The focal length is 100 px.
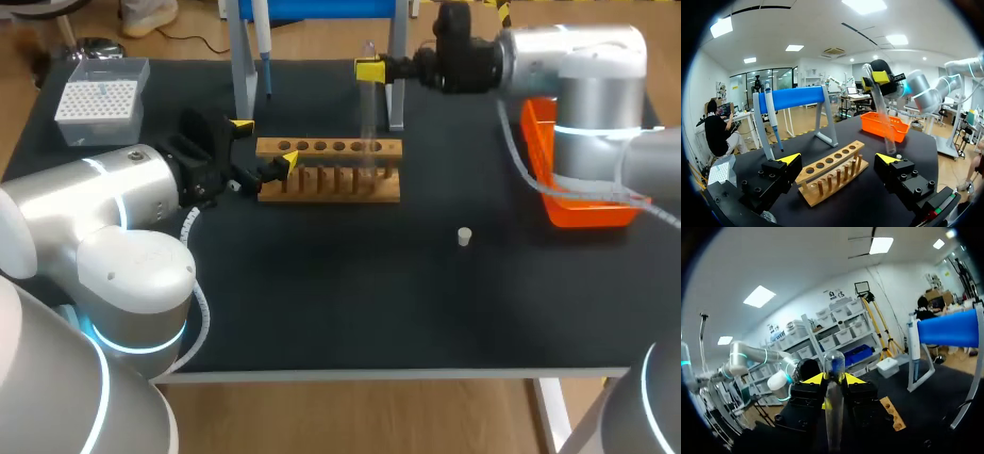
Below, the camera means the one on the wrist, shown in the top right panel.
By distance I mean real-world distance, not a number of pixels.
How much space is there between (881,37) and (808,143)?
131.37 inches

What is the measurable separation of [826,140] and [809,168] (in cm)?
26.5

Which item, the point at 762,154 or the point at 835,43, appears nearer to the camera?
the point at 762,154

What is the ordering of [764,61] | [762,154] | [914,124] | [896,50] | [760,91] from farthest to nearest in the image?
[764,61], [896,50], [760,91], [914,124], [762,154]

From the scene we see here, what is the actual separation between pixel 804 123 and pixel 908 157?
9.109 feet

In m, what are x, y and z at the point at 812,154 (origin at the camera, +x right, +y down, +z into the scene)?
(-0.106, 0.151, 0.395)

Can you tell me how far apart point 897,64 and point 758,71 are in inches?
283.77

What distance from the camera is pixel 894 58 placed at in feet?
11.218

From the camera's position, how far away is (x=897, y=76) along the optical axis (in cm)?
21.0

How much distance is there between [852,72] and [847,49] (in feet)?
8.473

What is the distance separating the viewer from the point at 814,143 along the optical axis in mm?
471

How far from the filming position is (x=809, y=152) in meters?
0.406

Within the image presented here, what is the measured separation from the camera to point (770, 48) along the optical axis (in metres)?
2.285

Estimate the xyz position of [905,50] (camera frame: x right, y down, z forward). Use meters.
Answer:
(2.417, -2.408, 2.341)

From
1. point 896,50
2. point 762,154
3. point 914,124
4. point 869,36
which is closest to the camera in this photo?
point 762,154

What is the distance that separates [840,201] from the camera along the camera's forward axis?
0.199 metres

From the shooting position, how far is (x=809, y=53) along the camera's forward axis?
145.13 inches

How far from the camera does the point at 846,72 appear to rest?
5.757 m

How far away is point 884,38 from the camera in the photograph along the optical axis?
83.00 inches

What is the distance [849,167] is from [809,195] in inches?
6.31

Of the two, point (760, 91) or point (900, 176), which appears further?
point (760, 91)

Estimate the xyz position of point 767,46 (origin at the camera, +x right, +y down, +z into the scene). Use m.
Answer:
(-2.323, -2.400, 2.042)

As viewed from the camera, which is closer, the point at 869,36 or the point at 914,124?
the point at 914,124
